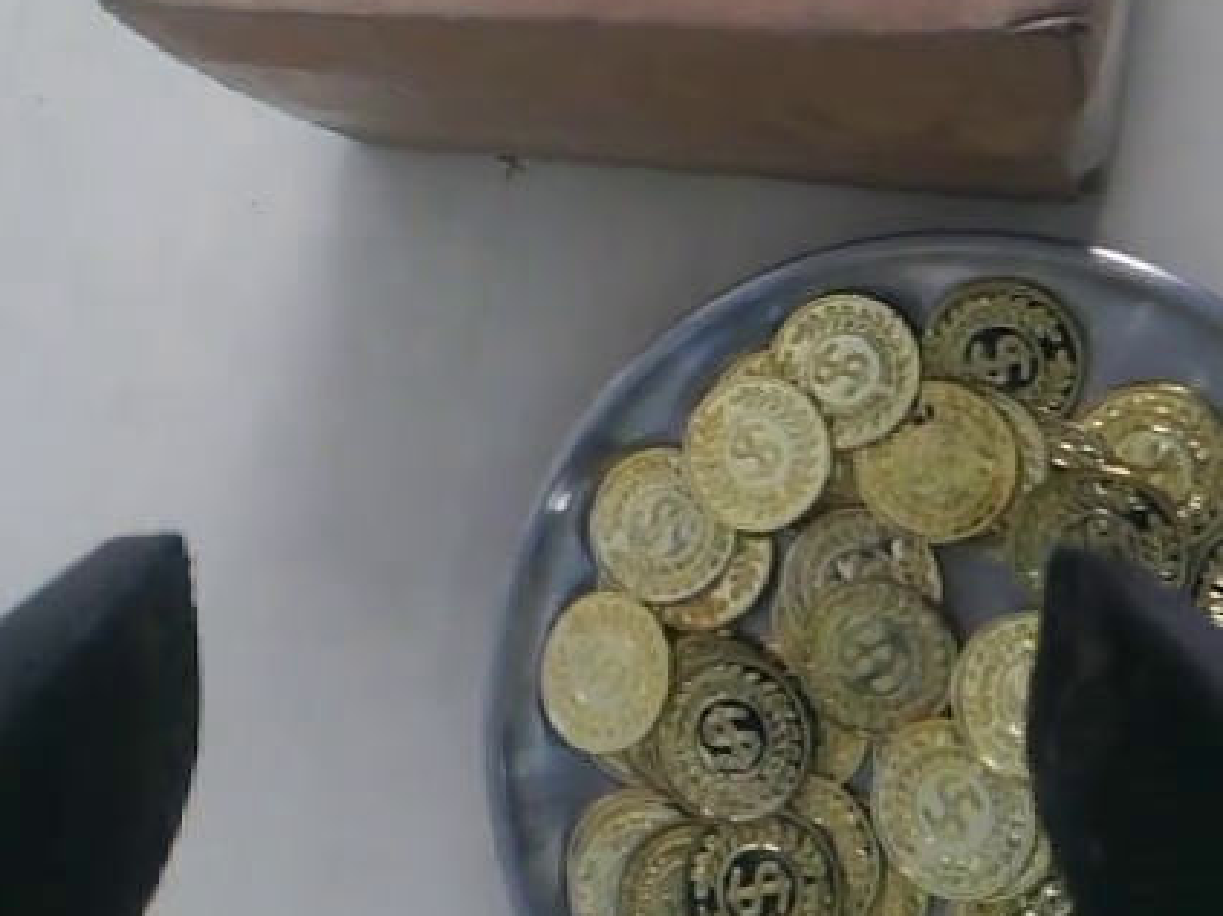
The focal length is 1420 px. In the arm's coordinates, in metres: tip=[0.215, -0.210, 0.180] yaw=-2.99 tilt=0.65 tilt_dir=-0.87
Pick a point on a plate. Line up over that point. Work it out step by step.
Plate: at (568, 507)
Going straight down, the gripper lands at: (973, 576)
Error right in the picture ≈ -0.092 m
Error up in the picture ≈ 0.015 m
Picture right, in the arm's axes = (cos(yaw), sin(yaw)) = (cos(-2.99), sin(-2.99)) = (-0.989, -0.151)
Picture up, in the arm's axes = (-sin(yaw), cos(yaw)) = (0.151, -0.989)
Move = error right × picture right + error up × picture up = -0.092 × (-0.989, -0.151) + 0.015 × (0.151, -0.989) = (0.093, -0.001) m
Goal = tip + move = (0.215, -0.210) + (0.093, -0.001) = (0.308, -0.211) m
Length of the move = √(0.093² + (-0.001)²) = 0.093 m
Lined up already (within 0.02 m)? 0.093 ≥ 0.02, so no
